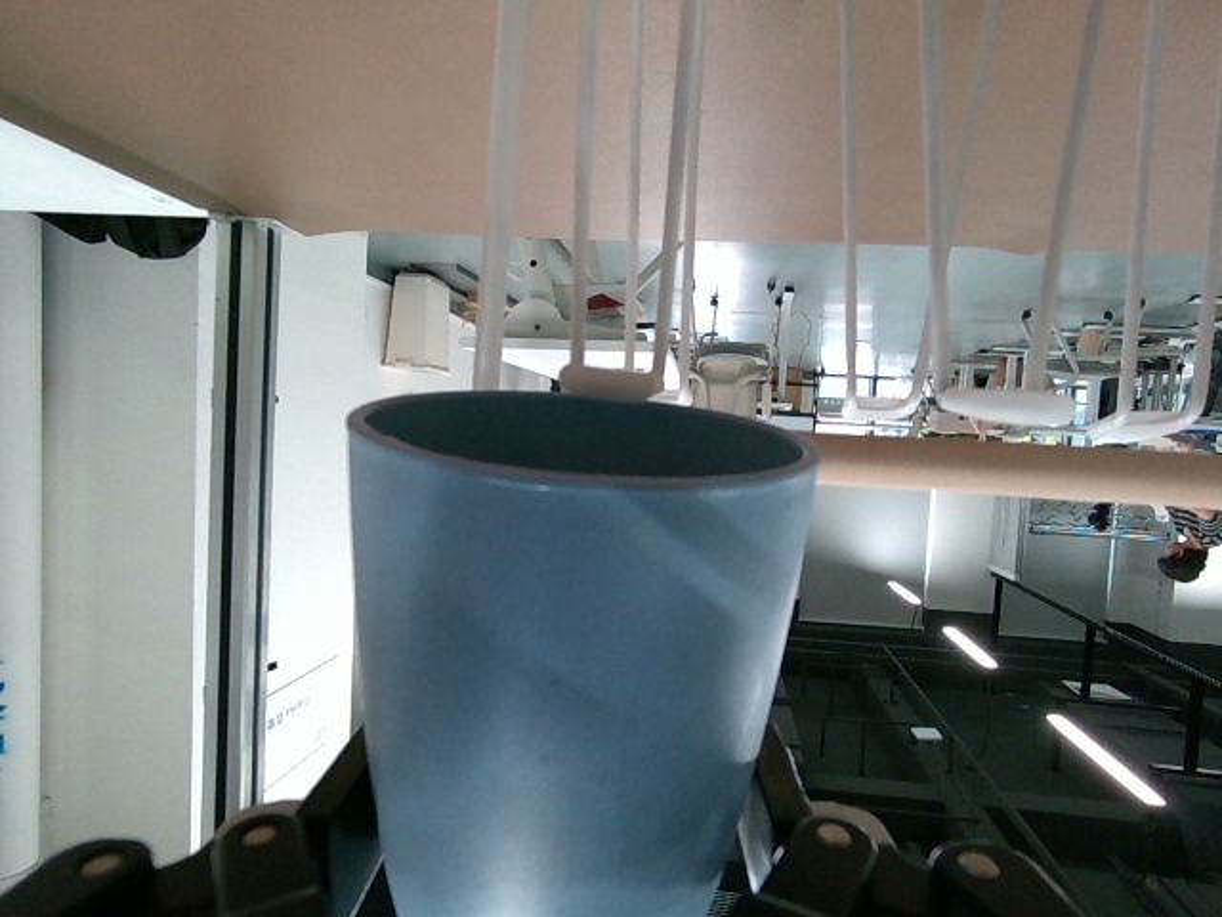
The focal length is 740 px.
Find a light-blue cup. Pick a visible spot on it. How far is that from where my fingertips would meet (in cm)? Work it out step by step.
Where the fingertips would meet: at (570, 746), depth ≈ 16.4 cm
Light-blue cup: at (579, 564), depth ≈ 8.7 cm
Forward = object depth - fingertip depth = 8.7 - 16.4 = -7.7 cm
Right of the fingertips ≈ 0.6 cm
Down from the fingertips ≈ -5.1 cm
Total distance = √(forward² + right² + down²) = √((-7.7)² + 0.6² + (-5.1)²) = 9.3 cm
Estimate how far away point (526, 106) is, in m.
0.368
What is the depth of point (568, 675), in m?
0.092
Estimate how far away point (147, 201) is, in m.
0.607
